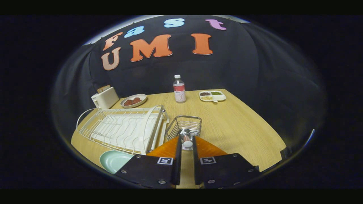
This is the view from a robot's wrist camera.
<question>Tell me how far into the scene the white toaster at (105,97) sits, measured from the camera. Give it in inches.</question>
<answer>about 17.8 inches</answer>
<question>If you stretched a string from the wooden table at (235,125) straight to the divided snack tray at (212,95), how long would it be? Give it in inches.</question>
<answer>about 10.6 inches</answer>
<question>dist the white dish rack at (125,129) to the white toaster at (105,97)? Give it in inches.</question>
<answer>about 14.1 inches</answer>
<question>What is the depth value of the divided snack tray at (212,95)? Give it in inches.</question>
<answer>about 20.6 inches</answer>
